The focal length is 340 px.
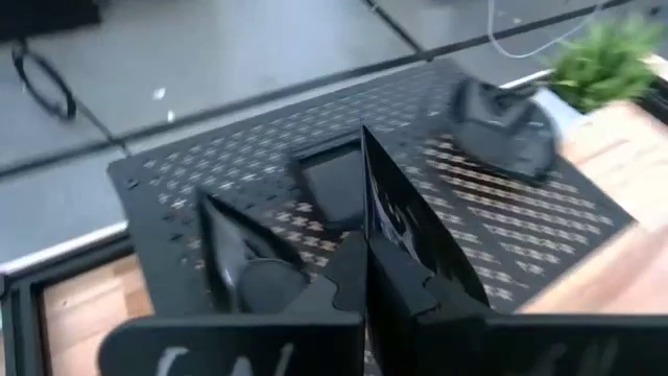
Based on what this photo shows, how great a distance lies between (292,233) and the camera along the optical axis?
0.720ft

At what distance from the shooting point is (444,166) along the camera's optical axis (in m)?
0.263

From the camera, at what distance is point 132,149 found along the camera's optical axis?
54.52 inches

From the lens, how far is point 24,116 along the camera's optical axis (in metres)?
1.426

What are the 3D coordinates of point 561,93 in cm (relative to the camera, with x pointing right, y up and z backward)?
(28.5, 12.4, -42.6)

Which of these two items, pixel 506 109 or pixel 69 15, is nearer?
pixel 506 109

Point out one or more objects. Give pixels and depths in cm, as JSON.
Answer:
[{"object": "thin teardrop plate", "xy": [402, 213], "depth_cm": 13.1}]

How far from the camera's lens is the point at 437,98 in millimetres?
307

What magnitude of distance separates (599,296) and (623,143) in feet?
0.893

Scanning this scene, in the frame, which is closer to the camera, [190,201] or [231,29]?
[190,201]

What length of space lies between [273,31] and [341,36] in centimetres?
39.6

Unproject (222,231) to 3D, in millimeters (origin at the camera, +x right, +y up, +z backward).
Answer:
(-63, -22, -186)

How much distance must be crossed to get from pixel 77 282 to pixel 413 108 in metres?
0.346

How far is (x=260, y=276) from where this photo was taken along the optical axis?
0.568 ft

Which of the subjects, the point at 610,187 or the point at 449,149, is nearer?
the point at 449,149

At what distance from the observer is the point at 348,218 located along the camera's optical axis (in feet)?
0.699

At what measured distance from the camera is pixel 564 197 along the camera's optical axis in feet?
0.823

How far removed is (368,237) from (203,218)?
12.7 cm
